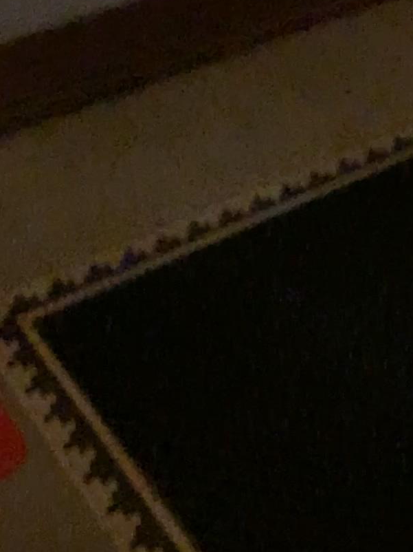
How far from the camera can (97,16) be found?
2629mm

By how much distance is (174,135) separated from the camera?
8.50ft

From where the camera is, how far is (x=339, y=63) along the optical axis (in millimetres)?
2785

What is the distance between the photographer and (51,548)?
172cm

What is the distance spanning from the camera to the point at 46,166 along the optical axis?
253 centimetres

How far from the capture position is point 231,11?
9.23 ft

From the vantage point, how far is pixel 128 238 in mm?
2297
